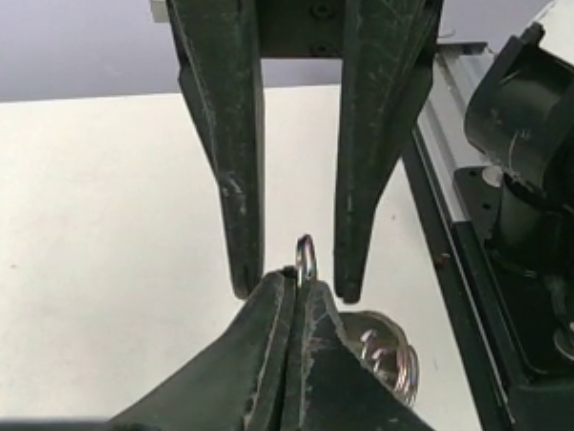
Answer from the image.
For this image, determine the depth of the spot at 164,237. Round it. 53 cm
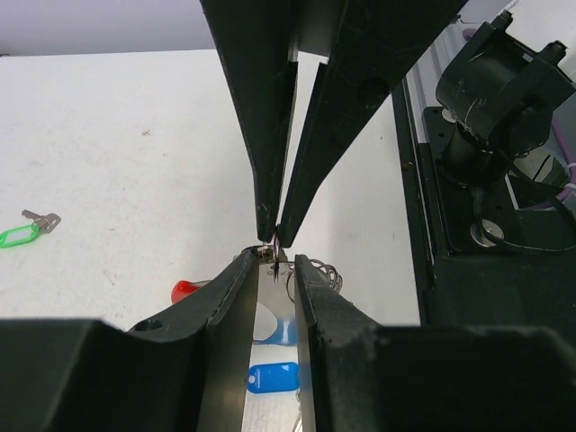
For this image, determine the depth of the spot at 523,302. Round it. 30 cm
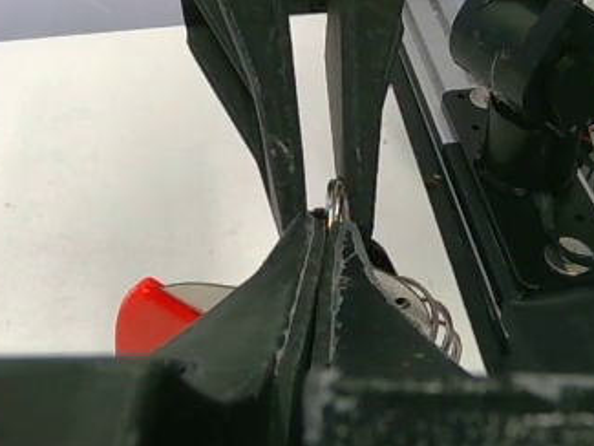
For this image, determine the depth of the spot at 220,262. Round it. 45 cm
